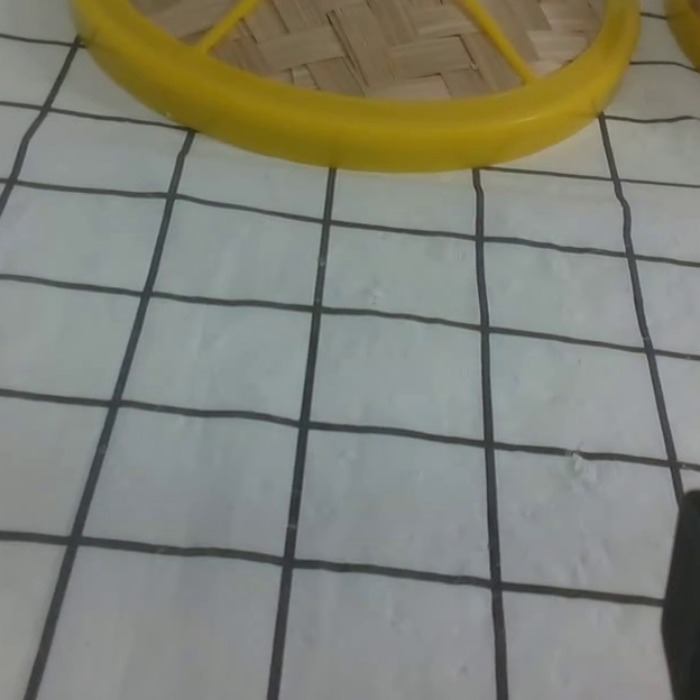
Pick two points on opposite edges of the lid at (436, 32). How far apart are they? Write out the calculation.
Actual size ≈ 20.7 cm
Edges: (80, 32), (638, 32)
Size in pixels = 638 - 80 = 558 px
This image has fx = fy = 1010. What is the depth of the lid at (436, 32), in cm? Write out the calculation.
Distance from the camera = focal length * actual size / size in pixels = 1010 * 20.7 / 558 = 37.5 cm
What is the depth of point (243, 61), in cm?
33.4
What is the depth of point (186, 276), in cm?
28.6
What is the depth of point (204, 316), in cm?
27.6
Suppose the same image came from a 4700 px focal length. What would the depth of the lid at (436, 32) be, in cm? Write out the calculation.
Distance from the camera = focal length * actual size / size in pixels = 4700 * 20.7 / 558 = 174.4 cm
